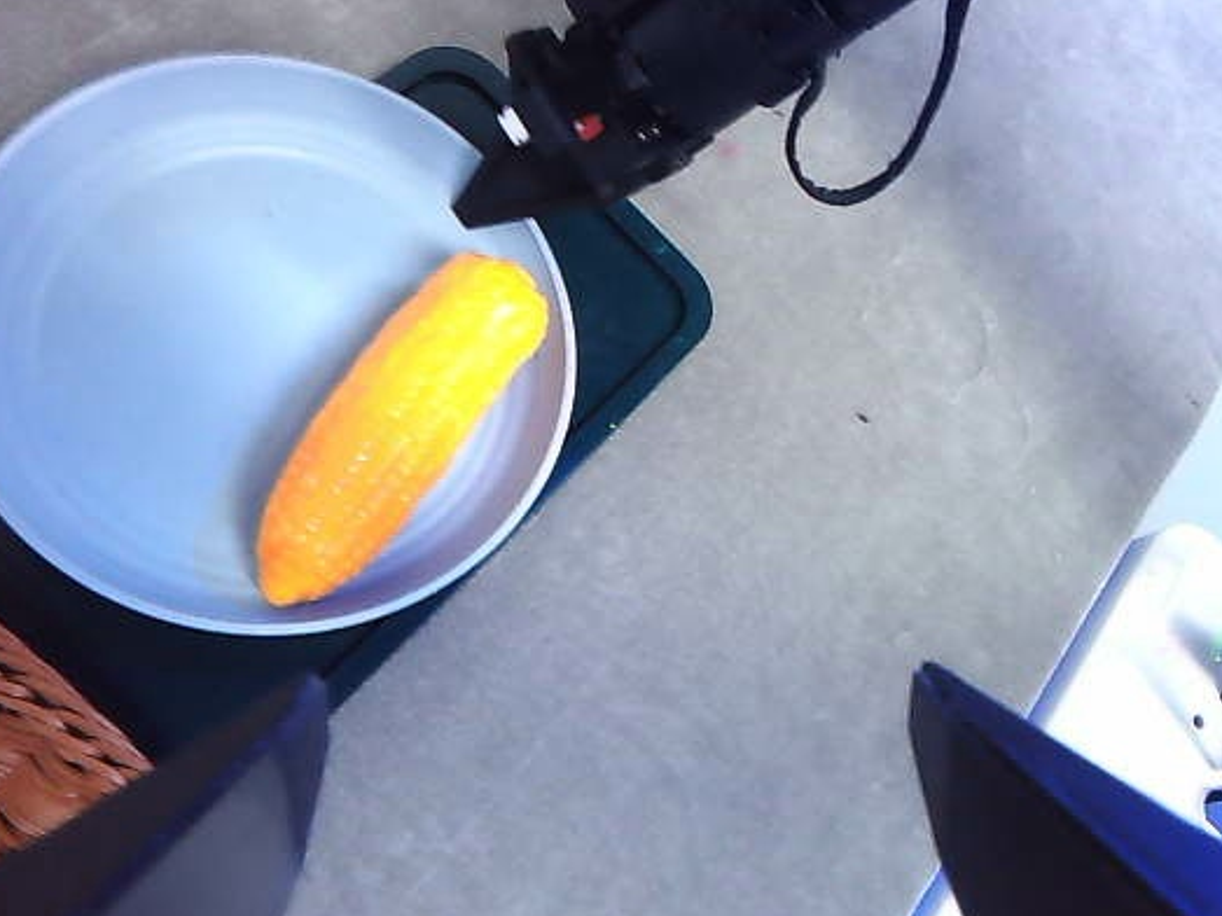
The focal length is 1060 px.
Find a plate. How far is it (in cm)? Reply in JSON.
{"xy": [139, 325], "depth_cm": 36.5}
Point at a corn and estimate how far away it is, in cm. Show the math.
Position in the image: (403, 421)
Edges: (266, 600), (513, 263)
Size in pixels = sqrt((513 - 266)^2 + (600 - 263)^2) = 418 px
True size ≈ 14.1 cm
Depth = focal length * true size / size in pixels = 1060 * 14.1 / 418 = 35.8 cm
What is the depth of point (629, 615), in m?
0.395
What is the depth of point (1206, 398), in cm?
52.9
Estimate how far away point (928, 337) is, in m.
0.485
